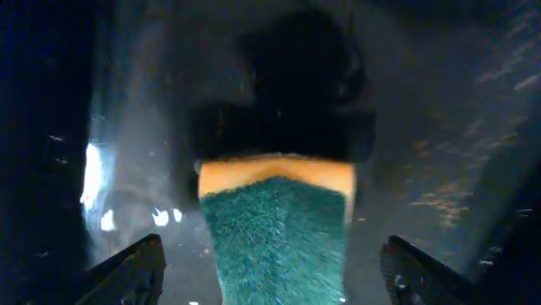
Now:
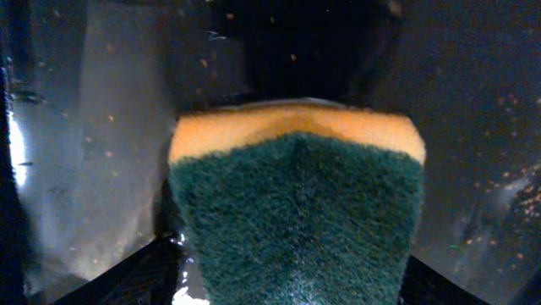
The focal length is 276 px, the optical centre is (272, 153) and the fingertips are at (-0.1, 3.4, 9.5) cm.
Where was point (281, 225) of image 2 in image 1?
[267, 234]
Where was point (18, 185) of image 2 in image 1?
[84, 203]
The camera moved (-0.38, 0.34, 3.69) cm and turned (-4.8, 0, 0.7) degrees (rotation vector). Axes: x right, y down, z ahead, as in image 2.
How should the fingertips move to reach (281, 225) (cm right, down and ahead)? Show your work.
In image 1: (267, 234)
Lens distortion: small
With the camera's turn undone = (267, 234) rotated by (4.8, 0, -0.7) degrees = (268, 209)
Parallax in y = 209 - 225 = -16 px
Pixels from centre = 209 - 153 = 56 px
Depth = (focal length * move down - pixels from centre * move ahead) / parallax = (276 * 0.34 - 56 * 3.69) / (-16) = (93.84 - 206.64) / (-16) = -112.8 / (-16) = 7.0 cm
Right of the camera = (x - centre x) * depth / focal length = (281 - 272) * 7.0 / 276 = 0.2 cm
Down from the camera = (y - centre y) * depth / focal length = (225 - 153) * 7.0 / 276 = 1.8 cm
Offset = (right, down, depth) - fingertips = (0.2, 1.8, 7.0) - (-0.1, 3.4, 9.5) = (0.3, -1.6, -2.5) cm
Would closing now pinch that exact spot? no
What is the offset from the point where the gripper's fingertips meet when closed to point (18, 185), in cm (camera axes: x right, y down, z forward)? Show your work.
In image 1: (84, 203)
Lens distortion: small
With the camera's turn undone = (84, 203) rotated by (4.8, 0, -0.7) degrees = (87, 182)
Parallax in x = 87 - 18 = 69 px
Pixels from centre = 87 - 272 = -185 px
Depth = (focal length * move right - pixels from centre * move ahead) / parallax = (276 * (-0.38) - (-185) * 3.69) / 69 = (-104.88 - (-682.65)) / 69 = 577.77 / 69 = 8.4 cm
Right of the camera = (x - centre x) * depth / focal length = (18 - 272) * 8.4 / 276 = -7.7 cm
Down from the camera = (y - centre y) * depth / focal length = (185 - 153) * 8.4 / 276 = 1.0 cm
Offset = (right, down, depth) - fingertips = (-7.7, 1.0, 8.4) - (-0.1, 3.4, 9.5) = (-7.6, -2.4, -1.1) cm
Would closing now pinch that exact spot? no
